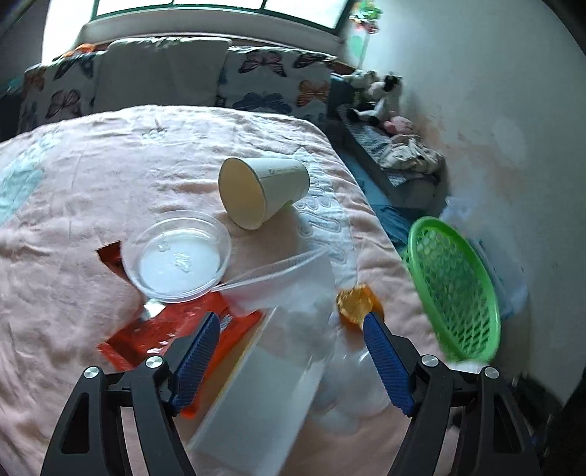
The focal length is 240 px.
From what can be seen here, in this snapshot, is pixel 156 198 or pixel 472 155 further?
pixel 472 155

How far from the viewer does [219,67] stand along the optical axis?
79.9 cm

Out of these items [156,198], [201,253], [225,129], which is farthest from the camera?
[225,129]

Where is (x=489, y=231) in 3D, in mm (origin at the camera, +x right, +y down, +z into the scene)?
(818, -43, 733)

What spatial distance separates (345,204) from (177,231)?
0.736 feet

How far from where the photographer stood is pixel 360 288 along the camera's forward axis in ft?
0.714

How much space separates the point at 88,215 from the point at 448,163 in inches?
48.92

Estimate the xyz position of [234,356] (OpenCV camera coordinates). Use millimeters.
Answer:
(-45, 90, 161)

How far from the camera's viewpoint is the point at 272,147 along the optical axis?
376 mm

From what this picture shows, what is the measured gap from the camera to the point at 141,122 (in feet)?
1.071

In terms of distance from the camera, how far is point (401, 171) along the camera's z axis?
918mm

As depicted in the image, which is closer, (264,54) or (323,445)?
(323,445)

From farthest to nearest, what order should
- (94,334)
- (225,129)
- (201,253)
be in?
(225,129)
(201,253)
(94,334)

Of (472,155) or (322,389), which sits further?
(472,155)

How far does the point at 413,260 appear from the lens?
279 millimetres

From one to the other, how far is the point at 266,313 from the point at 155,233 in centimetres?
13.3

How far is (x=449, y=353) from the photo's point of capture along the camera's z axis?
219 millimetres

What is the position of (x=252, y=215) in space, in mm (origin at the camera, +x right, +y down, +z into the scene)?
(-39, -22, 227)

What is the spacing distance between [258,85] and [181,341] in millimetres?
1099

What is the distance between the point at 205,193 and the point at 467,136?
1112 millimetres

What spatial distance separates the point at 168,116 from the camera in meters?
0.359

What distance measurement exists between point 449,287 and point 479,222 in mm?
602

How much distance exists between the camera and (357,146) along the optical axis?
1162 mm
